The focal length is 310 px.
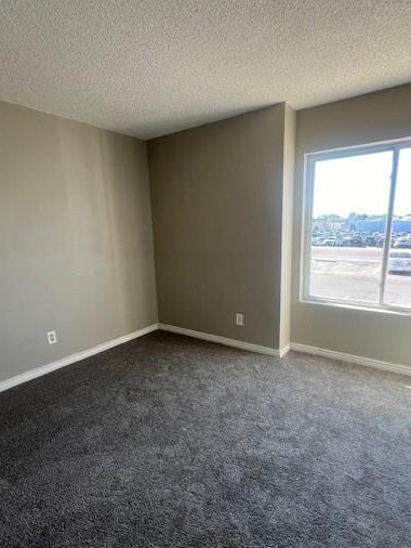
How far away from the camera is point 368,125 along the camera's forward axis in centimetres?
269

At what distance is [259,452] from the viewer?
1809mm

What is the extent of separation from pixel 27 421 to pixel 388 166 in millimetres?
3556

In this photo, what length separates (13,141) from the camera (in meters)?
2.72

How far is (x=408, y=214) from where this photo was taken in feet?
8.69

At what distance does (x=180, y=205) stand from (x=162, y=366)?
6.10 ft

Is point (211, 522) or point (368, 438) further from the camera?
point (368, 438)

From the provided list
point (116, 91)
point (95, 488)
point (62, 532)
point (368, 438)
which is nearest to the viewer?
point (62, 532)

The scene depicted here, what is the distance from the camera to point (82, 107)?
2832mm

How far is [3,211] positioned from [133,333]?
192cm

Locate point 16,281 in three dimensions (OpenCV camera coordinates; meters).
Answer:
(-1.68, 0.07, 2.76)

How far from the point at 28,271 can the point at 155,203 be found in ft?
5.61

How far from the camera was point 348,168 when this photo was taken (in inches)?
115

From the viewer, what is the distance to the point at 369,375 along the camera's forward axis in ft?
8.85

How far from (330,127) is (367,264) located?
4.30ft

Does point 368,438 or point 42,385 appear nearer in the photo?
point 368,438

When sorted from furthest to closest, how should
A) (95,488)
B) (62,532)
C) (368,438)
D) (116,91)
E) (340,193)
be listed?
(340,193) > (116,91) > (368,438) > (95,488) > (62,532)

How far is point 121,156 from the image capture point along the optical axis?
3.63m

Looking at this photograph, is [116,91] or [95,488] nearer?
[95,488]

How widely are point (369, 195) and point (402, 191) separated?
259mm

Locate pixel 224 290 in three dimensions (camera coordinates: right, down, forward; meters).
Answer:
(0.22, 0.20, 3.46)

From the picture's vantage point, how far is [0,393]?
2604 millimetres

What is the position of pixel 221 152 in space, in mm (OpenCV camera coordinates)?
(165, -1248, 3274)
